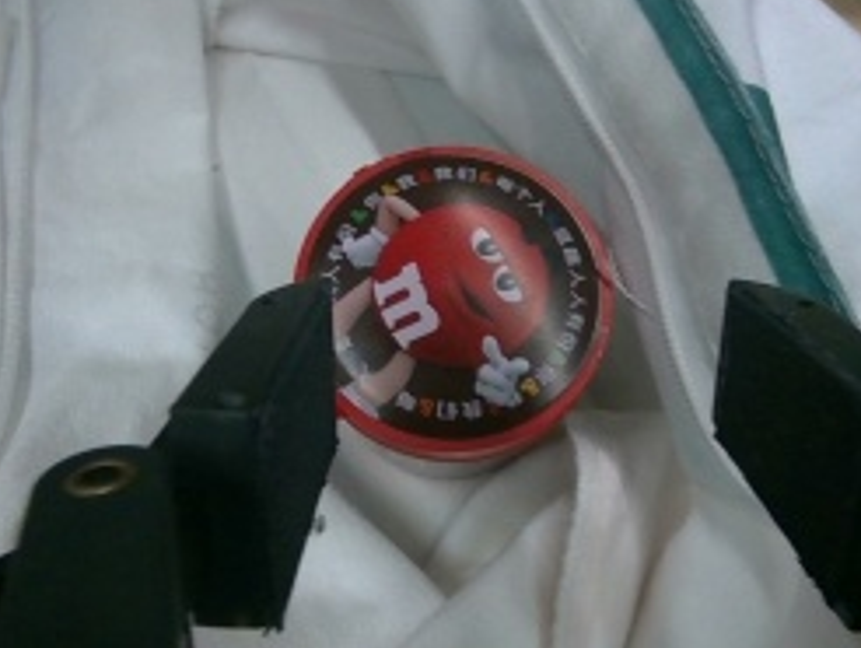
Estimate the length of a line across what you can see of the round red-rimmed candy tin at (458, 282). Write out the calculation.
Actual span ≈ 6.5 cm
Edge pixels: (417, 152), (512, 453)
Span in pixels = √((512 − 417)² + (453 − 152)²) = 316 px
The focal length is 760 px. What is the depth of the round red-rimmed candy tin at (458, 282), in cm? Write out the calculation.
Depth = focal length × actual span / span in pixels = 760 × 6.5 / 316 = 15.6 cm
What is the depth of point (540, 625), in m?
0.155
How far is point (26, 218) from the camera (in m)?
0.205
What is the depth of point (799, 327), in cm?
8.4
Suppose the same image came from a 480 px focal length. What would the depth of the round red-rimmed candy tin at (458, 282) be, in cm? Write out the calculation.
Depth = focal length × actual span / span in pixels = 480 × 6.5 / 316 = 9.9 cm
